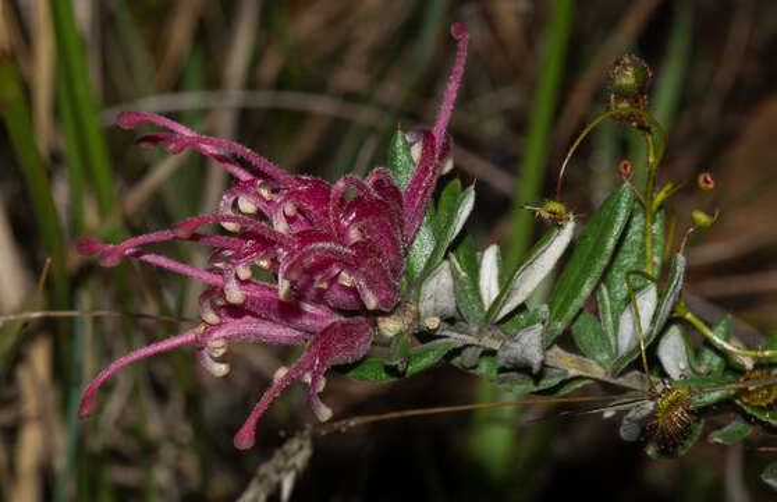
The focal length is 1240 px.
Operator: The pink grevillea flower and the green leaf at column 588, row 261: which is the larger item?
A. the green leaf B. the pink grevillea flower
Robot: B
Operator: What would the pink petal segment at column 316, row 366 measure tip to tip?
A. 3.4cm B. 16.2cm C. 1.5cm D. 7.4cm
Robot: C
